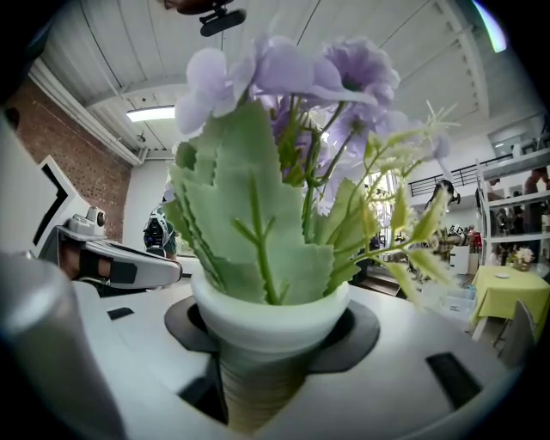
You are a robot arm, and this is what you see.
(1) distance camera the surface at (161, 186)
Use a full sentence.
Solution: From where the picture was taken, the surface at (161, 186) is about 2.46 metres away.
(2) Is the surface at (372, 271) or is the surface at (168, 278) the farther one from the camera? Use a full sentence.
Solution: Of the two, the surface at (372, 271) and the surface at (168, 278), the farther is the surface at (372, 271).
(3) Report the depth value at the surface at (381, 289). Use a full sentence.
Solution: The camera sees the surface at (381, 289) at a depth of 1.73 metres.
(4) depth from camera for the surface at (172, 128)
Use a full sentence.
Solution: From where the picture was taken, the surface at (172, 128) is about 1.81 metres away.
